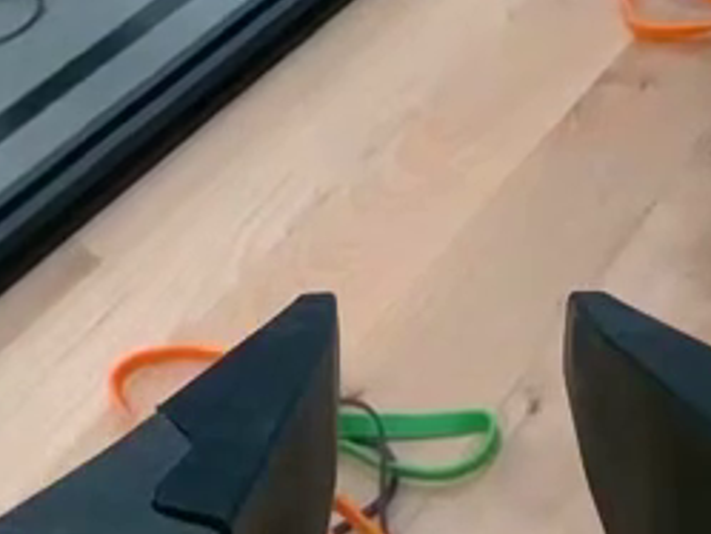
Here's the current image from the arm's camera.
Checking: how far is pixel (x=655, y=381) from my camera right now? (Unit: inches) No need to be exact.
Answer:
3 inches
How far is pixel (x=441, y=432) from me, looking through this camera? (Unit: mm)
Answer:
265 millimetres
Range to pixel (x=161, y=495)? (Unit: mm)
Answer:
64 millimetres
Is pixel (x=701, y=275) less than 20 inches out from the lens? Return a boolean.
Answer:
true
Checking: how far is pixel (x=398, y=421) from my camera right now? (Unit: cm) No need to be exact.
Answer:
27 centimetres
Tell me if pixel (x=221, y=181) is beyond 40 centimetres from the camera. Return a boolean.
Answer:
false
